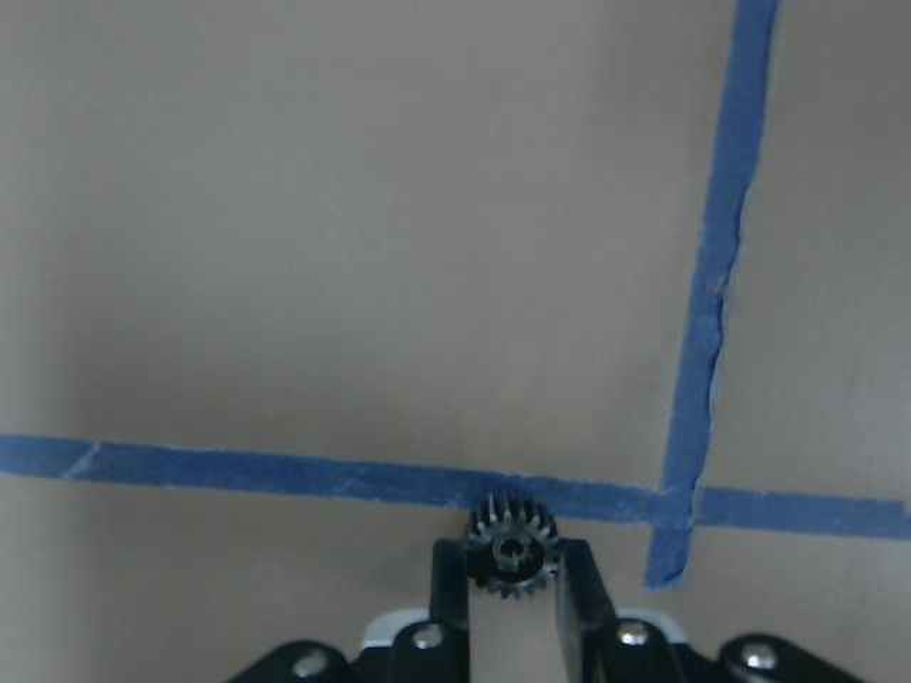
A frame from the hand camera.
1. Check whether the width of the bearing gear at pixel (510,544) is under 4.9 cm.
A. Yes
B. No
A. Yes
